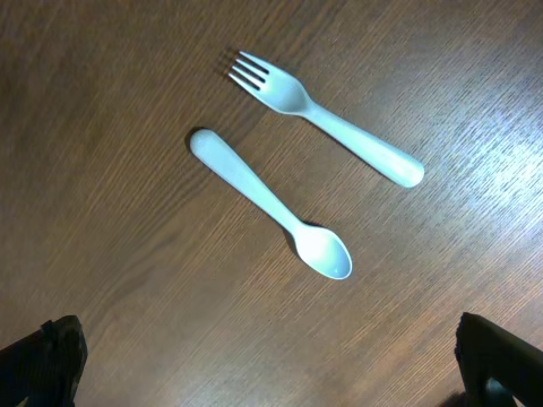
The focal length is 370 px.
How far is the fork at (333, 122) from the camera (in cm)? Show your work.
True size ≈ 15.9 cm
Endpoints: (234, 63), (422, 176)
Size in the image = √((422 − 234)² + (176 − 63)²) = 219 px
Depth = focal length × true size ÷ size in the image = 370 × 15.9 ÷ 219 = 26.9 cm
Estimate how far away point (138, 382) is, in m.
0.344
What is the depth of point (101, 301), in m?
0.313
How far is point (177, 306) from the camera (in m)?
0.316
